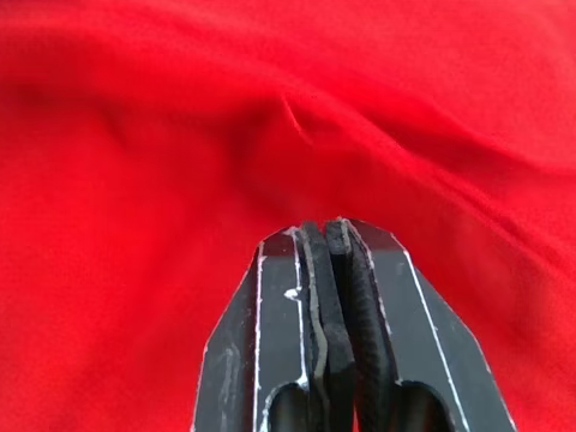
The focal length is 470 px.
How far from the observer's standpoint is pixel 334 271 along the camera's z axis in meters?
0.076

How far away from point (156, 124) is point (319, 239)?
59 mm

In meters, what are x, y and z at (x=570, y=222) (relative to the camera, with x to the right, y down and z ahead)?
(0.083, 0.002, 0.139)

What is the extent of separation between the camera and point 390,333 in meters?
0.062

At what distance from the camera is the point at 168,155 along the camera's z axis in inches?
4.64

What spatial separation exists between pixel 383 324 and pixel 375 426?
0.014 m

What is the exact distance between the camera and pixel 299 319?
6.4 centimetres

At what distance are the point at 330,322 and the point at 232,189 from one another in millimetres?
63

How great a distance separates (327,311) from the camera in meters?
0.066

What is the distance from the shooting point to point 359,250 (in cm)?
7.7

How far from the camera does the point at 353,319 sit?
71 mm

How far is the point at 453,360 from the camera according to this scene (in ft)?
0.203

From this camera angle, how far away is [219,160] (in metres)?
0.119

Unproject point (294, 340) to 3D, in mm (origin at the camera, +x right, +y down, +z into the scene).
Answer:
(1, 16, 61)

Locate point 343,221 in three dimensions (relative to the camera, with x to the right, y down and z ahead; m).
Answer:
(0.010, 0.001, 0.084)
